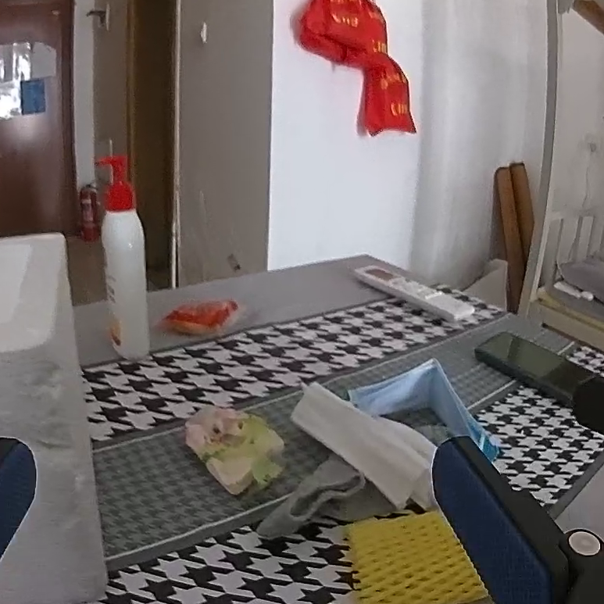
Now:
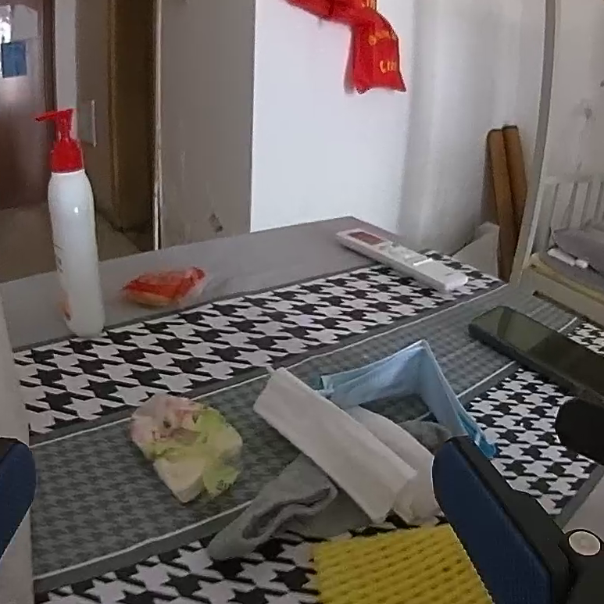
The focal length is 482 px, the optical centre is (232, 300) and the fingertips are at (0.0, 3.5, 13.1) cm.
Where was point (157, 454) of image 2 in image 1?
[209, 455]
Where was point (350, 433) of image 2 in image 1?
[375, 434]
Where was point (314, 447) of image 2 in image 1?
[344, 448]
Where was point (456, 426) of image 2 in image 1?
[465, 431]
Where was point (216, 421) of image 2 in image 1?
[260, 426]
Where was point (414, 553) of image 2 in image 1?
[431, 530]
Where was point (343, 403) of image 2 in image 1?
[367, 412]
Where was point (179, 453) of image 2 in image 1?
[228, 453]
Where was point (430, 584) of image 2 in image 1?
[446, 554]
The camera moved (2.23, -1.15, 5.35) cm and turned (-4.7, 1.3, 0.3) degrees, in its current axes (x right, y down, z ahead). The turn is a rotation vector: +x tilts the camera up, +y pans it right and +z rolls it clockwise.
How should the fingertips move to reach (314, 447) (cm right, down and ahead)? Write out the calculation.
In image 1: (344, 448)
Lens distortion: small
With the camera's turn undone = (344, 448) rotated by (4.7, -1.3, -0.3) degrees = (331, 405)
Shift in y = 405 - 447 = -42 px
Pixels from centre = 405 - 300 = 105 px
Depth = (focal length * move down - pixels from centre * move ahead) / shift = (482 * (-1.15) - 105 * 5.35) / (-42) = (-554.3 - 561.75) / (-42) = -1116.05 / (-42) = 26.6 cm
Right of the camera: about 4.7 cm
Down from the camera: about 8.5 cm
Offset = (right, down, depth) - fingertips = (4.7, 8.5, 26.6) - (0.0, 3.5, 13.1) = (4.7, 5.0, 13.5) cm
Between the fingers? no
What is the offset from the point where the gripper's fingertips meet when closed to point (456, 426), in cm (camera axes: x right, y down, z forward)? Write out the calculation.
In image 1: (465, 431)
Lens distortion: too large to triangulate
Estimated depth: about 28.6 cm
Right of the camera: about 14.8 cm
Down from the camera: about 8.3 cm
Offset = (right, down, depth) - fingertips = (14.8, 8.3, 28.6) - (0.0, 3.5, 13.1) = (14.8, 4.8, 15.5) cm
Between the fingers? no
